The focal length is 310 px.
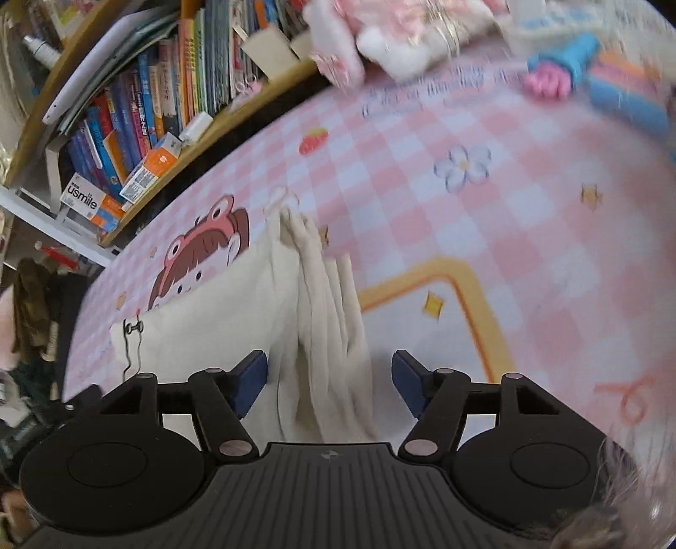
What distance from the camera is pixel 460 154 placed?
20.3 centimetres

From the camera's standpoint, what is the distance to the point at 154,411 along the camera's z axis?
6.5cm

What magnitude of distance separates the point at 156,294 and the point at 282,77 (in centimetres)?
34.0

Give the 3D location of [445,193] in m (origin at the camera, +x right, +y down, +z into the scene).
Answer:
(0.080, -0.058, 0.197)

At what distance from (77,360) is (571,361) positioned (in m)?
0.79

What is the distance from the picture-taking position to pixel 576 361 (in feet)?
0.37

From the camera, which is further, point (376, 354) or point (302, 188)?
point (302, 188)

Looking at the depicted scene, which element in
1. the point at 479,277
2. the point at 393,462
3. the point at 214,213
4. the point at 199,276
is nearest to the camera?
the point at 393,462

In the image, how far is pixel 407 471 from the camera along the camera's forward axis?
4.9 centimetres

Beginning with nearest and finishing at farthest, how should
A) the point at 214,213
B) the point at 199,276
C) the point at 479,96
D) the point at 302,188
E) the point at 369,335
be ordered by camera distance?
the point at 369,335, the point at 479,96, the point at 302,188, the point at 199,276, the point at 214,213

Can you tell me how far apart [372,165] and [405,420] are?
0.20 meters

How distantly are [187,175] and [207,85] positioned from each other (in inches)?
6.41

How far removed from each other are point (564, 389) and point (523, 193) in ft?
0.39

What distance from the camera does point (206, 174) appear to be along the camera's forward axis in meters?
0.45

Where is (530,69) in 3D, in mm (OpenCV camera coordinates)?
(174, -179, 180)

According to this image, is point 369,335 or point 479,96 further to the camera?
point 479,96

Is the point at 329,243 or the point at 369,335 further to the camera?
the point at 329,243

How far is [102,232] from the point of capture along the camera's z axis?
567 mm

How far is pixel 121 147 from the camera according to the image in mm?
464

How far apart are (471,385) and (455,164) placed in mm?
174

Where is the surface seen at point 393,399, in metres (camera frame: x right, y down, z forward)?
(0.035, 0.063, 0.156)

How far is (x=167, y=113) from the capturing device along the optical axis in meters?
0.45

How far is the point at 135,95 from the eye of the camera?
381 mm
